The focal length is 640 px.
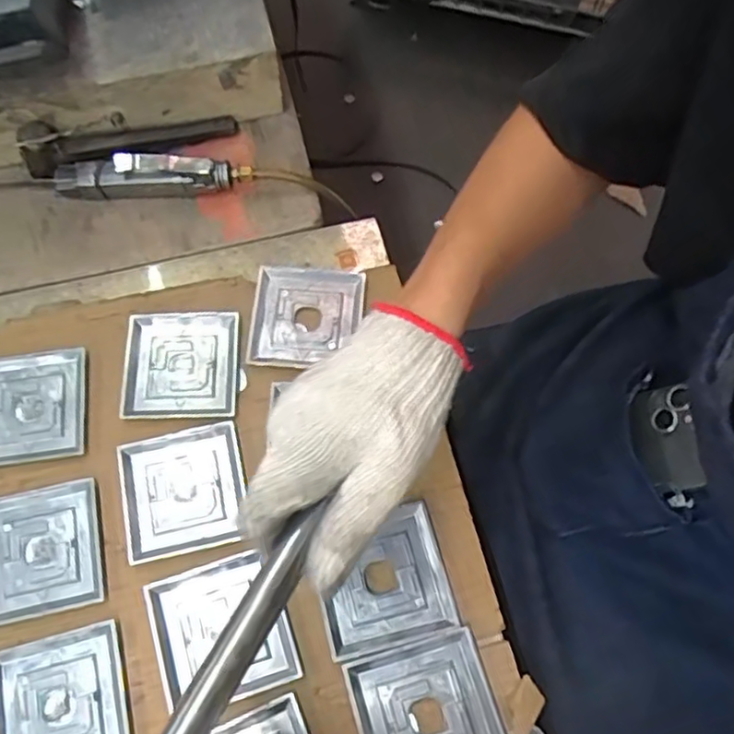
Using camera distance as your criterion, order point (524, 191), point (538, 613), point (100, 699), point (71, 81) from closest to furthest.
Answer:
point (524, 191) → point (100, 699) → point (538, 613) → point (71, 81)

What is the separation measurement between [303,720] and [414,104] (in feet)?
4.359

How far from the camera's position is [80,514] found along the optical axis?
1.520 ft

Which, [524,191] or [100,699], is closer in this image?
[524,191]

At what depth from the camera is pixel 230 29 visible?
546 mm

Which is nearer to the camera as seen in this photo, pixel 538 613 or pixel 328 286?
pixel 538 613

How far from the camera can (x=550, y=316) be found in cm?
56.5

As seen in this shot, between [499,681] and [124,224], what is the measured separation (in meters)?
0.474

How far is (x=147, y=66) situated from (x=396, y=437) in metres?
0.422

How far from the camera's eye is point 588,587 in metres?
0.476

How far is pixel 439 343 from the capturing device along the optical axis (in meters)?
0.324

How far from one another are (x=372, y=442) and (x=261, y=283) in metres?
0.265

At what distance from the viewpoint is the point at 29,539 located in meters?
0.455

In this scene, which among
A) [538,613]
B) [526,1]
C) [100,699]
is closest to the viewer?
[100,699]

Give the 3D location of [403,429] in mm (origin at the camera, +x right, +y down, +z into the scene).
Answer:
(17, 29, 303)

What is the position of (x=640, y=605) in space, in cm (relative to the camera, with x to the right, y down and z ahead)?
(19.5, 17.0, 46.7)

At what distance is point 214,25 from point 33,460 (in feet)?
1.284

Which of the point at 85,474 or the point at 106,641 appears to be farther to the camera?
the point at 85,474

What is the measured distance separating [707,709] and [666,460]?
17.1 cm

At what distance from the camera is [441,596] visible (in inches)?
17.55

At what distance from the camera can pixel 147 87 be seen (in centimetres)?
54.6

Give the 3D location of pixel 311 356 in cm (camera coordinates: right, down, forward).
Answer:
(-4.5, -0.8, 50.7)

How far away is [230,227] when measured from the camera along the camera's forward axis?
0.561 metres
